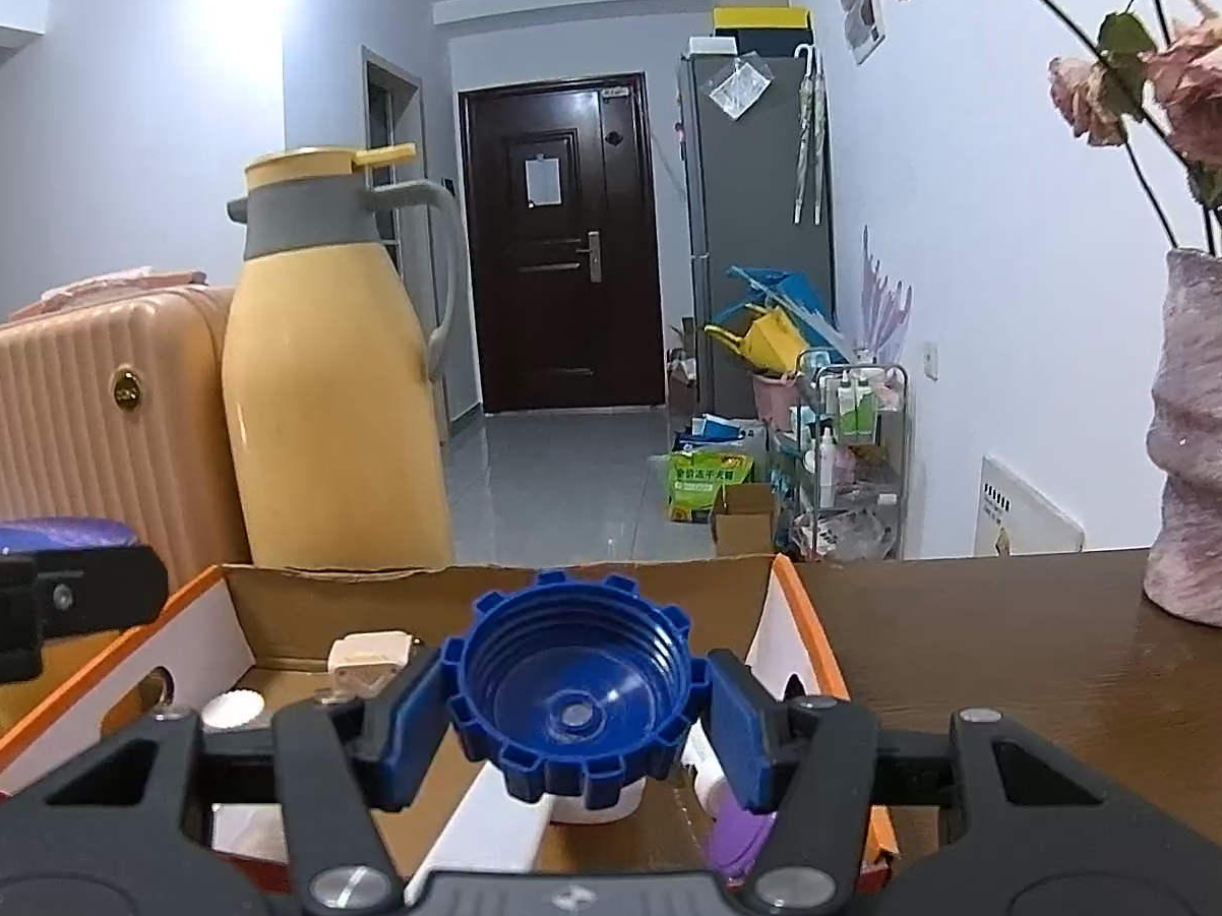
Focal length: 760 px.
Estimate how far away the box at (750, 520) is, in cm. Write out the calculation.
Real span ≈ 18.2 cm
Endpoints: (711, 520), (775, 520)
Span in the image = 775 - 711 = 64 px
Depth = focal length * real span / span in the image = 760 * 18.2 / 64 = 216.1 cm
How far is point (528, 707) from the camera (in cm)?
13.8
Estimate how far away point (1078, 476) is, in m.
0.955
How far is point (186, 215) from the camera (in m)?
2.512
